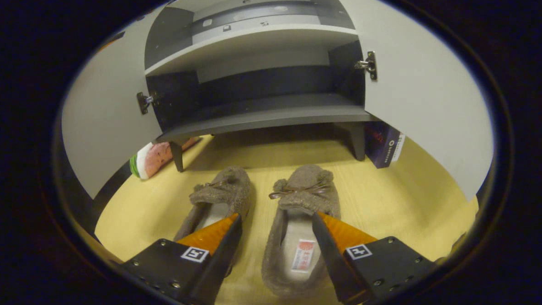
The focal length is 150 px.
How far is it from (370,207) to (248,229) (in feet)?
0.656

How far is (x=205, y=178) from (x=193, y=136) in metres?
0.119

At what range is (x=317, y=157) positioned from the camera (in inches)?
12.84

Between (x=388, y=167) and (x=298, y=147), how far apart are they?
23.2cm

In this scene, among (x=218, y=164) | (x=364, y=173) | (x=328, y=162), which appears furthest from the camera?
(x=218, y=164)

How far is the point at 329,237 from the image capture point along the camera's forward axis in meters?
0.088

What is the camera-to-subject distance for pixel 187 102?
0.408 m

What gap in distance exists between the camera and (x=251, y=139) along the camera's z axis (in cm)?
45.2

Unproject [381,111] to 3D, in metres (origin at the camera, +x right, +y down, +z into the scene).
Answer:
(0.172, -0.075, 0.174)

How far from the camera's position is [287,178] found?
282 millimetres

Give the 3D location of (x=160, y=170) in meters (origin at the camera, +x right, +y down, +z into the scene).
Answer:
(-0.367, 0.065, 0.380)

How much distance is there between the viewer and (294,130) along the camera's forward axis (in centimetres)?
46.0

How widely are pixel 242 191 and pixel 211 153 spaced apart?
270mm

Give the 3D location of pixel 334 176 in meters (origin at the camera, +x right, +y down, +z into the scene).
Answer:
(0.124, 0.053, 0.263)

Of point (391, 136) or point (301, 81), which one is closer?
point (391, 136)

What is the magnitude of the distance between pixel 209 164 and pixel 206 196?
232 mm

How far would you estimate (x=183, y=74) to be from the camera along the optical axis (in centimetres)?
35.7

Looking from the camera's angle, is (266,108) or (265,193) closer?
(265,193)

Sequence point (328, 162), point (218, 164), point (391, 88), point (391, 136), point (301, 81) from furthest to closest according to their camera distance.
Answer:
point (301, 81) → point (218, 164) → point (328, 162) → point (391, 136) → point (391, 88)

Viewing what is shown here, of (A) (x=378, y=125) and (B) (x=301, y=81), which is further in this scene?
(B) (x=301, y=81)

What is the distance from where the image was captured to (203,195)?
0.510ft

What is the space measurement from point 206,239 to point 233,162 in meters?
0.281

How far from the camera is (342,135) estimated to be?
39.5 cm
